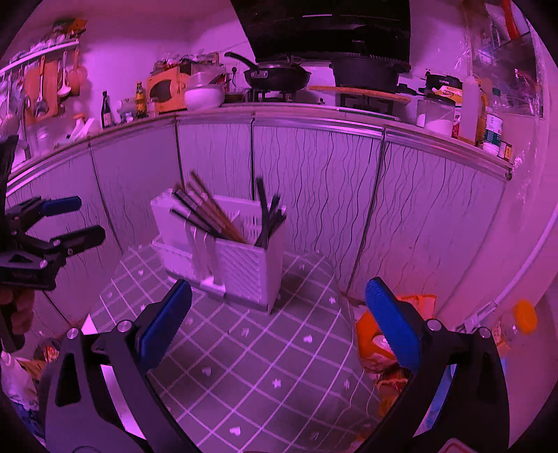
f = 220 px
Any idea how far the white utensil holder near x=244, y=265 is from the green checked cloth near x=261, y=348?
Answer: 149 mm
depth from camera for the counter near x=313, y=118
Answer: 602 mm
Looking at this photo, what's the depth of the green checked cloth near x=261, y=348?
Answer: 311 mm
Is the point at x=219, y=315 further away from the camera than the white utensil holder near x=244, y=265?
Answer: Yes
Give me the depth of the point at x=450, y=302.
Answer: 587 mm
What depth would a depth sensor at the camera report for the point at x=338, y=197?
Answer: 687 mm
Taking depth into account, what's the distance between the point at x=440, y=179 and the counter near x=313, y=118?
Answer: 427 mm
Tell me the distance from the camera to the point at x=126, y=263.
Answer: 446 mm
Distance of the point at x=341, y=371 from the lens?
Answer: 268 mm
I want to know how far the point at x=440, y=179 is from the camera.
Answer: 475 mm
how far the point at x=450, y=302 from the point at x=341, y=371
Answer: 663 mm
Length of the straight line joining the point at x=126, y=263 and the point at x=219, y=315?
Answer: 301 mm
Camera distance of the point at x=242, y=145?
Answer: 772 mm
